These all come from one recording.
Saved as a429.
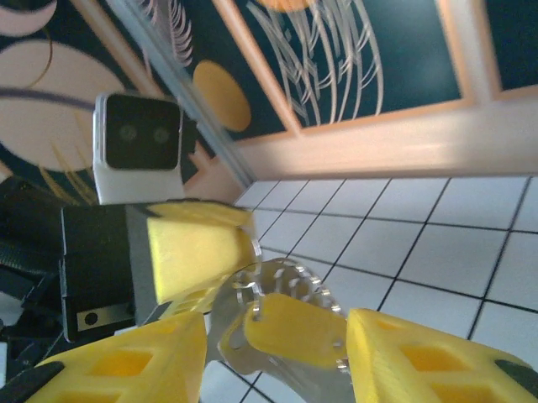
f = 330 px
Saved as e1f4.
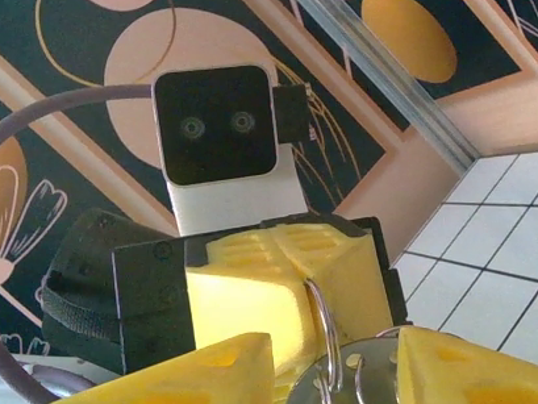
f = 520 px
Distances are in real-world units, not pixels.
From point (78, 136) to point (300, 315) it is 28 in.
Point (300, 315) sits 4 in from the camera.
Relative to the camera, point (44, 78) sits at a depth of 29 in.
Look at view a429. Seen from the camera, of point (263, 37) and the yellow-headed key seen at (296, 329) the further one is point (263, 37).
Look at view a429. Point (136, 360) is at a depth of 3 in.
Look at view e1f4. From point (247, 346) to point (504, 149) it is 31 in.
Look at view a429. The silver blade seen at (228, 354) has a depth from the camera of 4 in.
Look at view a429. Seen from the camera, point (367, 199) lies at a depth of 23 in.
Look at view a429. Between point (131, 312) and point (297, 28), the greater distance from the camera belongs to point (297, 28).
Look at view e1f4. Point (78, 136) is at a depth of 29 in.
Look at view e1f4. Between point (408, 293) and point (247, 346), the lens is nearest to point (247, 346).
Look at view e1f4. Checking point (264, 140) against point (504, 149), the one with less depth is point (264, 140).
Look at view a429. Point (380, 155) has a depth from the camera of 24 in.
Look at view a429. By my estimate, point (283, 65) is 23 in from the camera.
